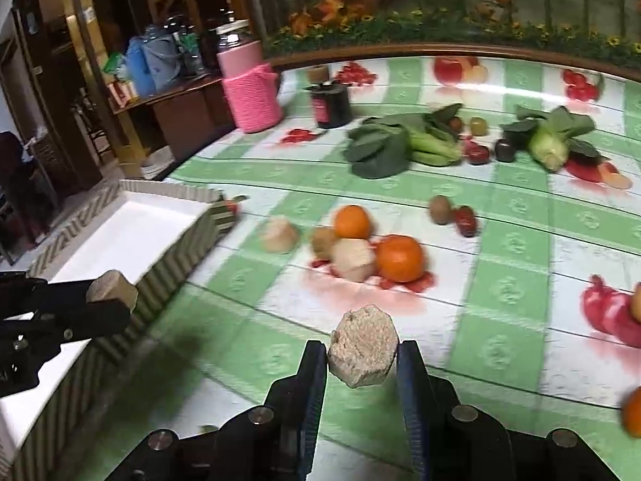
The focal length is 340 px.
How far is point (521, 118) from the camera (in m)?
0.345
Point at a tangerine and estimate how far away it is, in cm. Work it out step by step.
Location: (351, 221)
Opposite edges: (334, 220), (371, 222)
Apparent size = √((371 − 334)² + (222 − 220)²) = 37 px
Real size ≈ 2.8 cm
Depth = focal length × real size ÷ apparent size = 340 × 2.8 ÷ 37 = 25.7 cm
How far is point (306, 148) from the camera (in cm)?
41.5
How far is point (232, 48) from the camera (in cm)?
40.6
